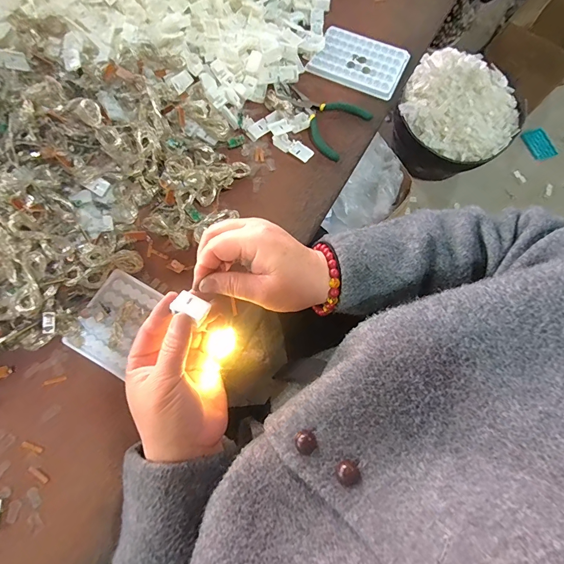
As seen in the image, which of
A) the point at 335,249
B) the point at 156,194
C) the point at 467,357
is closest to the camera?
the point at 467,357

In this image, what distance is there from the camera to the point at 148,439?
0.253 meters

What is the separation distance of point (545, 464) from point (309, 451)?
128 mm

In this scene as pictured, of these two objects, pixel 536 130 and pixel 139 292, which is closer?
pixel 139 292

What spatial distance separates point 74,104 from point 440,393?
0.462 m

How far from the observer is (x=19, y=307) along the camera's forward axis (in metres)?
0.337

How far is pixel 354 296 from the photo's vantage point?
29.1 cm

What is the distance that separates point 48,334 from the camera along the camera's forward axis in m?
0.360

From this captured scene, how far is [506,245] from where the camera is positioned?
30.4cm

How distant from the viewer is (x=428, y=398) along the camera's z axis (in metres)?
0.215

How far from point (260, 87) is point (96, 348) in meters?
0.396

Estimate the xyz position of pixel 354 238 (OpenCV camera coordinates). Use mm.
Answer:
(62, -37, 300)

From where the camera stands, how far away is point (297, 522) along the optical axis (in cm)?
21.7

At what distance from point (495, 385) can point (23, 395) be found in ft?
1.383

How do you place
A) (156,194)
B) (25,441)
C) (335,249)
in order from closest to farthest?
(335,249)
(25,441)
(156,194)

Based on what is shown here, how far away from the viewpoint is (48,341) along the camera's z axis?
0.365m

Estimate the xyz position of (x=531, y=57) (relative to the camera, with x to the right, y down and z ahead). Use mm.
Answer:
(863, -777, 1210)

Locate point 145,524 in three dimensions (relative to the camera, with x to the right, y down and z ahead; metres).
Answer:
(-0.094, 0.167, 0.238)

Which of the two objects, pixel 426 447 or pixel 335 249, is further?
pixel 335 249

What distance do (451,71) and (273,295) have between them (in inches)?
48.17

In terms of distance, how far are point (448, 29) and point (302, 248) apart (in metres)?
0.934

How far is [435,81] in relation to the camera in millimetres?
1115
